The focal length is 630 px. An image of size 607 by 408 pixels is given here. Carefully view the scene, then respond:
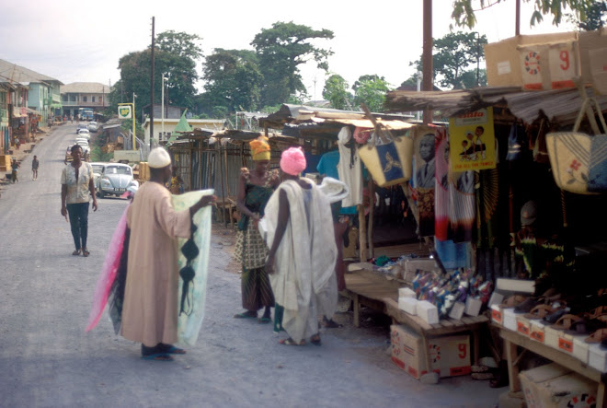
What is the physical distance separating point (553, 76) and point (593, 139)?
1765 millimetres

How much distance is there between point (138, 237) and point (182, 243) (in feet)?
1.28

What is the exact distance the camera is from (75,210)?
34.5 feet

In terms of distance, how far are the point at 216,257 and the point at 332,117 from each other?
195 inches

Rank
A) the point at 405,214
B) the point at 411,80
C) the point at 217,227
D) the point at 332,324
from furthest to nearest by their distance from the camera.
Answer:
the point at 411,80 > the point at 217,227 > the point at 405,214 > the point at 332,324

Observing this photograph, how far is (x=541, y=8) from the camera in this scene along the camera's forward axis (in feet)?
26.8

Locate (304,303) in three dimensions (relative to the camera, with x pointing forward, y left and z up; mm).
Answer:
(5922, -13, -933)

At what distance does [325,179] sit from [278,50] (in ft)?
187

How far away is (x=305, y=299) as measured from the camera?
19.4ft

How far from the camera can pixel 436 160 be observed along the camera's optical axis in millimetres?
6715

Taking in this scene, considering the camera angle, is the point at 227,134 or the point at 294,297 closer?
the point at 294,297

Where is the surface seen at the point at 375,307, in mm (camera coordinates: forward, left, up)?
(6656, -763, -1088)

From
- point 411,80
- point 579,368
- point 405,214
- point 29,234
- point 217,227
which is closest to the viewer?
point 579,368

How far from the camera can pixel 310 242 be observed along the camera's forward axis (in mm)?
6012

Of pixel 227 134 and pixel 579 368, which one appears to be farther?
pixel 227 134

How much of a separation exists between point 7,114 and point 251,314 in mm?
54116

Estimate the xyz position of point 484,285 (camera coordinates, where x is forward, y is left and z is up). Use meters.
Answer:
(5.67, -1.63, -0.73)

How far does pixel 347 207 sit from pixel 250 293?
2333 mm

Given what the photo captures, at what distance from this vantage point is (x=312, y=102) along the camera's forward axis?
46.0 meters

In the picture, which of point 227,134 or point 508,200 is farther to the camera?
point 227,134

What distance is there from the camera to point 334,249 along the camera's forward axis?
20.0 feet

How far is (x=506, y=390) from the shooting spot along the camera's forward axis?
16.8 feet

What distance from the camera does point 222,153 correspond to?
1850cm
